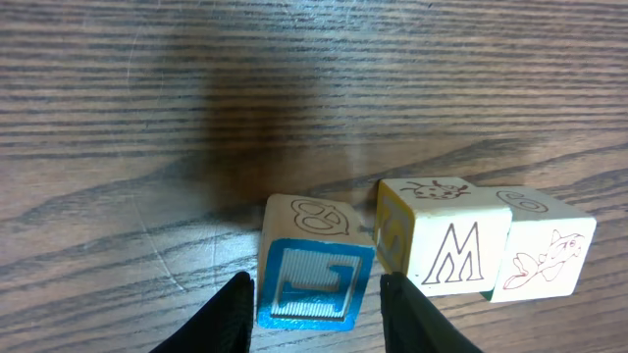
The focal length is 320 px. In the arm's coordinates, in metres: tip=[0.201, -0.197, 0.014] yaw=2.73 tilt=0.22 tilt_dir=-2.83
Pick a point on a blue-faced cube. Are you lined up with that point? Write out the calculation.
Blue-faced cube: pixel (317, 251)
Spot straight below the gripper: (312, 289)
Error right in the picture ≈ 0.001 m
Error up in the picture ≈ 0.016 m
Picture right, in the arm's axes = (cos(yaw), sin(yaw)) = (cos(2.73), sin(2.73)) = (-0.916, 0.400)
Picture up, in the arm's axes = (-sin(yaw), cos(yaw)) = (-0.400, -0.916)
Move = error right * picture right + error up * picture up = 0.001 * (-0.916, 0.400) + 0.016 * (-0.400, -0.916) = (-0.007, -0.014) m
Goal = tip + move = (0.201, -0.197) + (-0.007, -0.014) = (0.194, -0.211) m
Distance to move = sqrt((-0.007)^2 + (-0.014)^2) = 0.016 m
Lined up (within 0.02 m)? 0.016 < 0.02, so yes
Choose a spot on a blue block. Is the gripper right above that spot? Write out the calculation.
Blue block: pixel (317, 273)
Spot straight below the gripper: (312, 289)
Error right in the picture ≈ 0.000 m
Error up in the picture ≈ 0.009 m
Picture right, in the arm's axes = (cos(yaw), sin(yaw)) = (cos(2.73), sin(2.73)) = (-0.916, 0.400)
Picture up, in the arm's axes = (-sin(yaw), cos(yaw)) = (-0.400, -0.916)
Move = error right * picture right + error up * picture up = 0.000 * (-0.916, 0.400) + 0.009 * (-0.400, -0.916) = (-0.004, -0.008) m
Goal = tip + move = (0.201, -0.197) + (-0.004, -0.008) = (0.197, -0.205) m
Distance to move = sqrt((-0.004)^2 + (-0.008)^2) = 0.009 m
Lined up (within 0.02 m)? 0.009 < 0.02, so yes
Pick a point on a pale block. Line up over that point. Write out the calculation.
Pale block: pixel (444, 220)
Spot straight below the gripper: (312, 289)
Error right in the picture ≈ 0.036 m
Error up in the picture ≈ 0.022 m
Picture right, in the arm's axes = (cos(yaw), sin(yaw)) = (cos(2.73), sin(2.73)) = (-0.916, 0.400)
Picture up, in the arm's axes = (-sin(yaw), cos(yaw)) = (-0.400, -0.916)
Move = error right * picture right + error up * picture up = 0.036 * (-0.916, 0.400) + 0.022 * (-0.400, -0.916) = (-0.042, -0.006) m
Goal = tip + move = (0.201, -0.197) + (-0.042, -0.006) = (0.159, -0.203) m
Distance to move = sqrt((-0.042)^2 + (-0.006)^2) = 0.042 m
Lined up before the move (within 0.02 m)? 0.042 >= 0.02, so no
